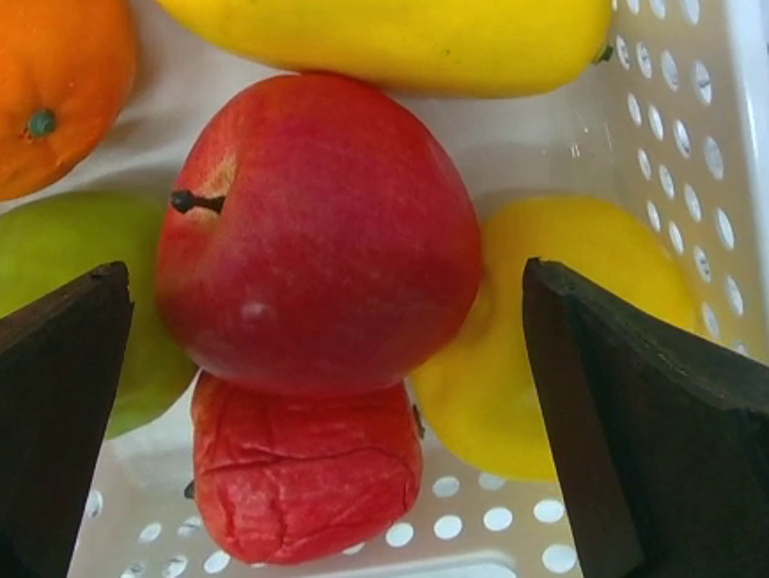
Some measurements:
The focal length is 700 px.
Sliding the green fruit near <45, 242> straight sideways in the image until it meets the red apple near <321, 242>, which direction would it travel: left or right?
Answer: right
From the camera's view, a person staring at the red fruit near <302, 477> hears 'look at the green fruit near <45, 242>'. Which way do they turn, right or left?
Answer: left
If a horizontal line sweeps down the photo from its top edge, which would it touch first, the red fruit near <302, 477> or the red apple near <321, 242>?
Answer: the red apple
